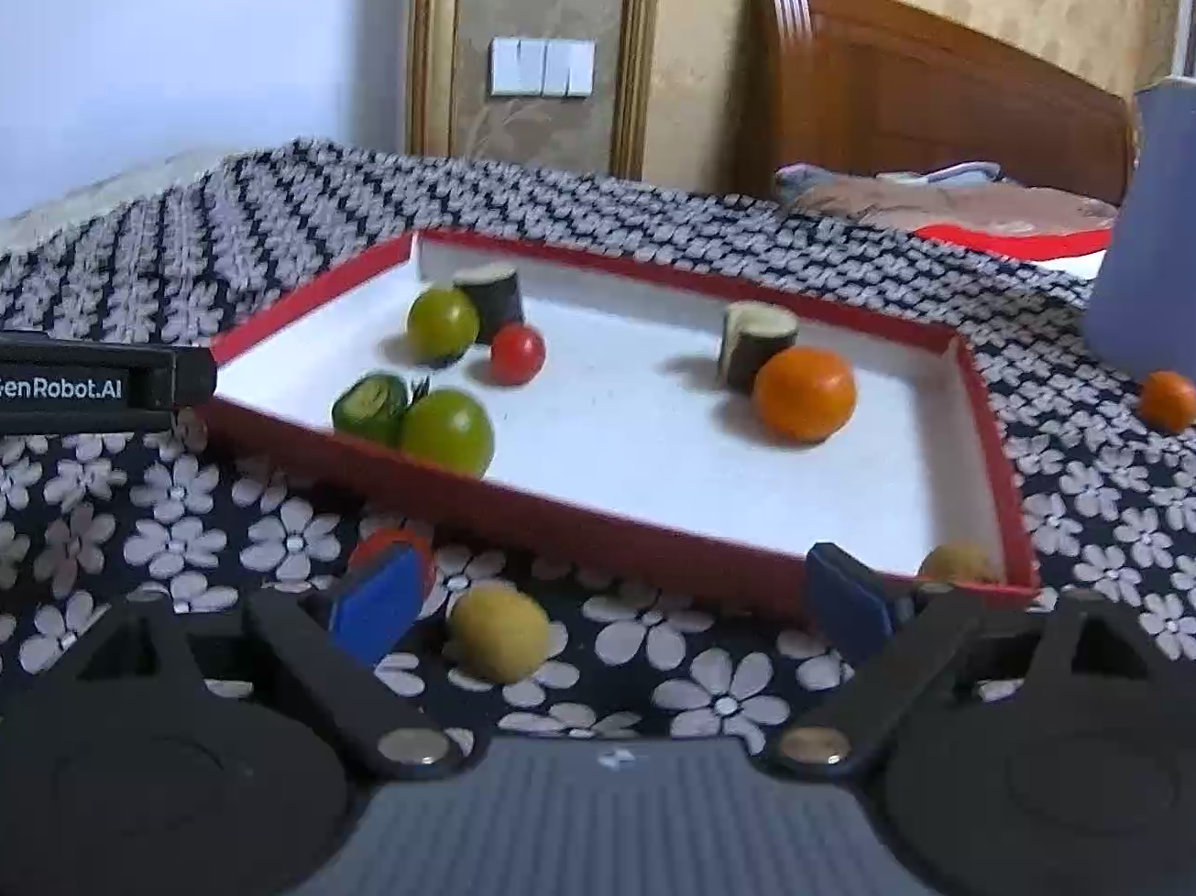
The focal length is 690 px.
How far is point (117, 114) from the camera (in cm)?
78.7
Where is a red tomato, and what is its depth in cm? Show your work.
Pixel: (518, 355)
Edges: (516, 322), (516, 386)
Span in pixels = 386 − 322 = 64 px
Real span ≈ 2.9 cm
Distance = focal length × real span / span in pixels = 690 × 2.9 / 64 = 31.3 cm
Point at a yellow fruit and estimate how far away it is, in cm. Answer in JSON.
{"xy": [499, 631], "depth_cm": 17.2}
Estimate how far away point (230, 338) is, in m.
0.267
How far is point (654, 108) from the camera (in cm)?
118.4
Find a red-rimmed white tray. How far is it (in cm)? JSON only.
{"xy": [663, 538], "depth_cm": 19.5}
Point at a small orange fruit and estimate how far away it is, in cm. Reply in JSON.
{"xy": [1168, 400], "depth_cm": 32.6}
